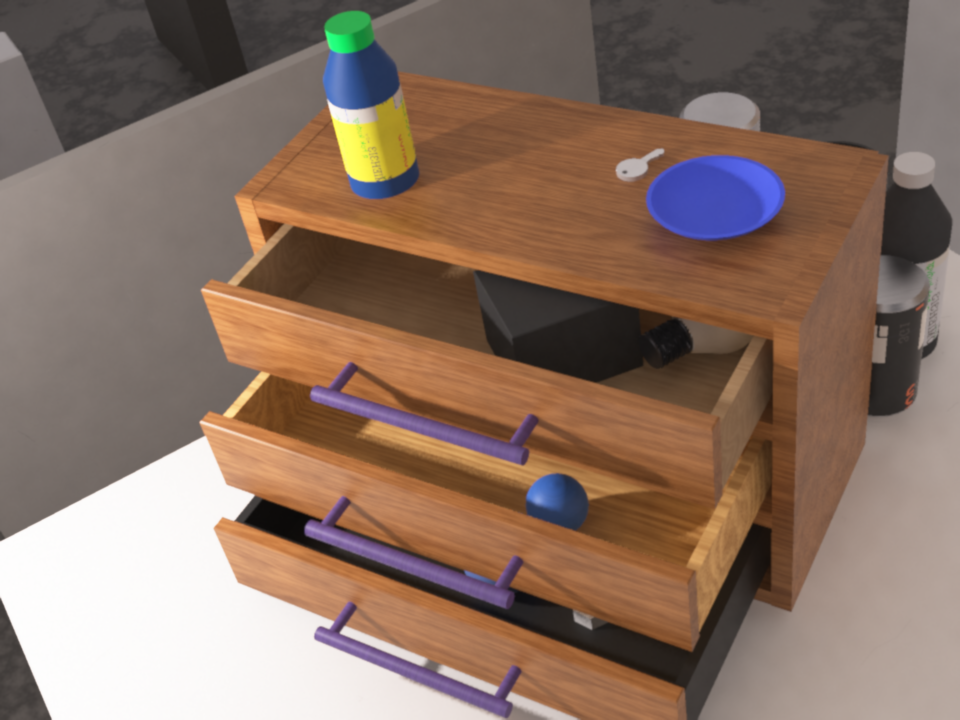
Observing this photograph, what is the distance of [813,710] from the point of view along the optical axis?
0.876 metres

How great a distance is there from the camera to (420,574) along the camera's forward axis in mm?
831

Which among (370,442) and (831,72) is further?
(831,72)

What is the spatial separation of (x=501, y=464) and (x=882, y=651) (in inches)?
11.60

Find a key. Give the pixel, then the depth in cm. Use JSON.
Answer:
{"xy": [637, 166], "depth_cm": 87.6}

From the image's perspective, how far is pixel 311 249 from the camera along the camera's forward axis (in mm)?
969

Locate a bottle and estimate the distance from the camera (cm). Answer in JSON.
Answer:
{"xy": [368, 109], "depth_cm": 85.0}

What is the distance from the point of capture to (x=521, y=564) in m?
0.826

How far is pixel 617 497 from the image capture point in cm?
89.8

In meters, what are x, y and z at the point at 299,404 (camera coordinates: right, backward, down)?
(-0.140, -1.005, 0.034)

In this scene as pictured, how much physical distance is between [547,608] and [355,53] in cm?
41.5

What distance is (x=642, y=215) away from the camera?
843mm

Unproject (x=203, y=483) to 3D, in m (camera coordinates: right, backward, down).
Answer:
(-0.237, -1.114, 0.106)

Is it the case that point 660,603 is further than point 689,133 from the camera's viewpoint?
No

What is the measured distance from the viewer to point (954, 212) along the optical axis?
1.456 meters

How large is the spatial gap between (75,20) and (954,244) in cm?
255.6

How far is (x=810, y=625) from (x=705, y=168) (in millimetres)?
334

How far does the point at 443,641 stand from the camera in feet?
2.953

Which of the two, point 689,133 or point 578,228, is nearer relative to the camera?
point 578,228
